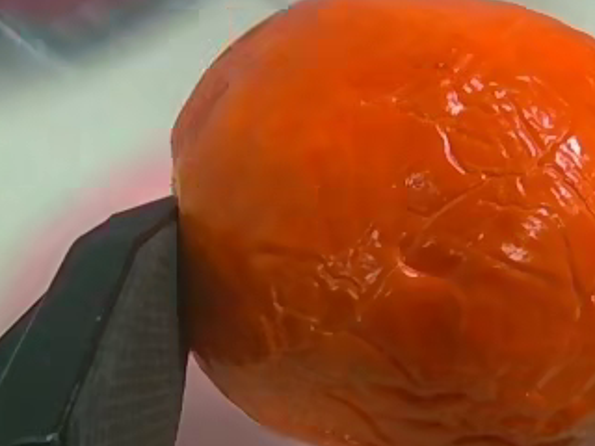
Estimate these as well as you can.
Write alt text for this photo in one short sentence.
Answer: A dark gripper finger presses against a shiny, wrinkled orange-red fruit in close-up.
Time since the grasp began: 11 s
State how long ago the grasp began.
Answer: 11 seconds ago
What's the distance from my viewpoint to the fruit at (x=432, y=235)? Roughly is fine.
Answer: Looks like 7 centimeters.
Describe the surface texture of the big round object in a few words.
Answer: Shiny and wrinkled, with creases
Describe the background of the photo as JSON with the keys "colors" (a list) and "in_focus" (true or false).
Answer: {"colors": ["white", "pink", "grey", "dark red"], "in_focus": false}
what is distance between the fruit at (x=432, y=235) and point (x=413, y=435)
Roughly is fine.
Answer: About 2 centimeters, straight-line.
